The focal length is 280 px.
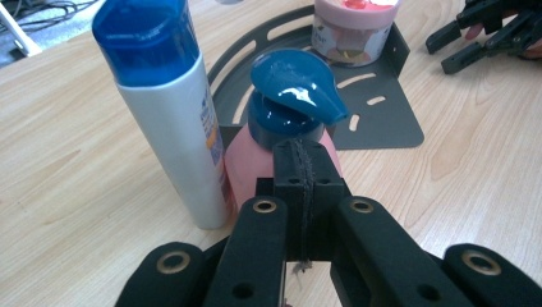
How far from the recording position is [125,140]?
27.9 cm

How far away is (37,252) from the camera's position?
21.3 centimetres

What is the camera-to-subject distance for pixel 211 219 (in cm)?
20.9

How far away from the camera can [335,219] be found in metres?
0.08

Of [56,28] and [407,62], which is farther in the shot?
[56,28]

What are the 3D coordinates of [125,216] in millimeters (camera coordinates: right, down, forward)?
(-121, 53, 231)

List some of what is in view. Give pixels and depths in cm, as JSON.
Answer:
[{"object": "pink bottle", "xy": [247, 173], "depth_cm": 16.3}, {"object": "white bottle", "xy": [178, 140], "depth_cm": 13.5}]

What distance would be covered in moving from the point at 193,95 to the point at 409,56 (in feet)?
1.09

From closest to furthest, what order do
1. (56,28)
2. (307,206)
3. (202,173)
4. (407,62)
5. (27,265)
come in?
(307,206) → (202,173) → (27,265) → (407,62) → (56,28)

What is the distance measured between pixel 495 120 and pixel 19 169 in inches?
18.87

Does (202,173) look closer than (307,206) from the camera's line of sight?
No

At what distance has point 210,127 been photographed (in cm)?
14.8

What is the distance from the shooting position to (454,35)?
0.35m

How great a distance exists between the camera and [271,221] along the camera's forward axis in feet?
0.22

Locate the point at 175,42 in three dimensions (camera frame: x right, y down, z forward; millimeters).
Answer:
(-36, -42, 105)

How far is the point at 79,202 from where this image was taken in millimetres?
238

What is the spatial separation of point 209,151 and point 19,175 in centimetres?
22.1

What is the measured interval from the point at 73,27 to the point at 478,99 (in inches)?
76.92
